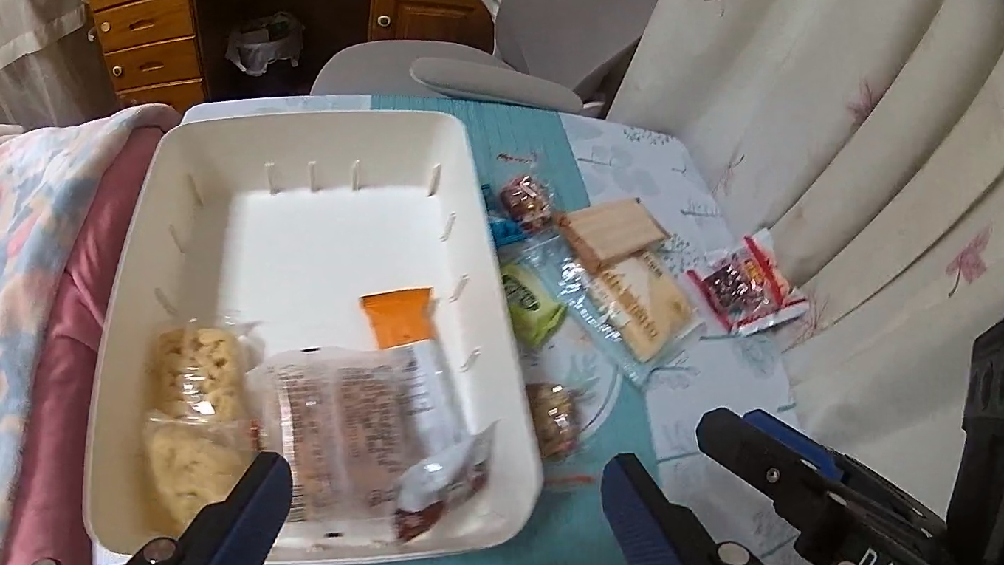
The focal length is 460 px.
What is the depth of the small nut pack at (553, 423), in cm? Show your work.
Real span ≈ 5.3 cm
Opposite edges: (550, 383), (557, 459)
Apparent span = √((557 − 550)² + (459 − 383)²) = 76 px
Distance from the camera = focal length × real span ÷ apparent span = 460 × 5.3 ÷ 76 = 32.1 cm
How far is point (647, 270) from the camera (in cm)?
38.0
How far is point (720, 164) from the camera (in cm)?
48.4
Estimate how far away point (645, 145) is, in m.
0.52
